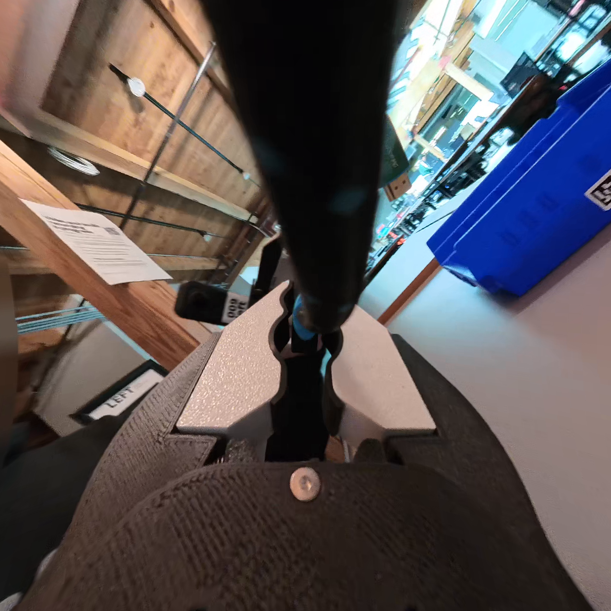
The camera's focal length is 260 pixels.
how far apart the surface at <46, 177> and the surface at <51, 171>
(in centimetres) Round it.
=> 6 cm
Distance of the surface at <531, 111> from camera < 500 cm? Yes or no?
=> yes
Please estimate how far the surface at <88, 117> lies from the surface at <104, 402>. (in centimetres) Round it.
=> 277 cm
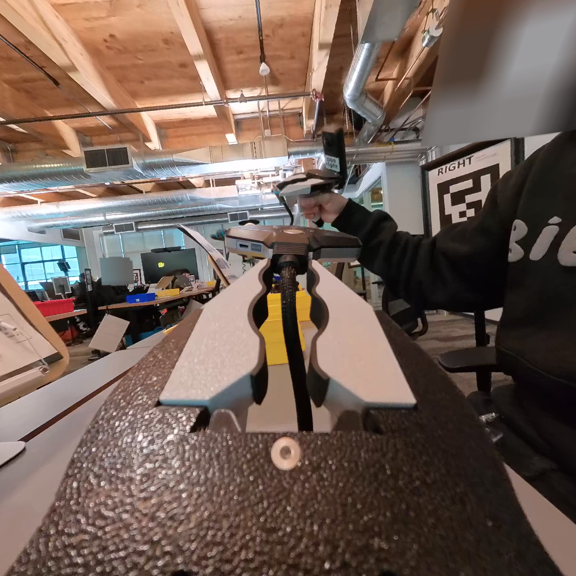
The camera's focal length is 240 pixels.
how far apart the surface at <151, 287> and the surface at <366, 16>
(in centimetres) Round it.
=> 393 cm
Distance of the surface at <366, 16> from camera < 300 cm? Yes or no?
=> yes
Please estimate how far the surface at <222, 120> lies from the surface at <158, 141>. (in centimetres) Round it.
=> 119 cm
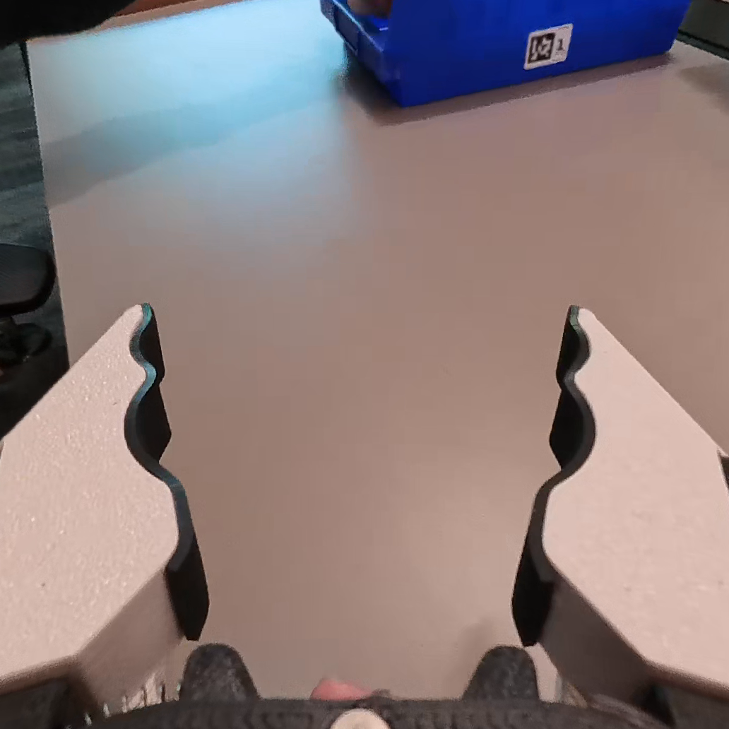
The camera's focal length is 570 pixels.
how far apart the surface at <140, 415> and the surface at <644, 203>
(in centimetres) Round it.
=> 37 cm
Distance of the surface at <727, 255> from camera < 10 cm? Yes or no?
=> no
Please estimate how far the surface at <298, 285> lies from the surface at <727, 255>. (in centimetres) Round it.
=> 25 cm
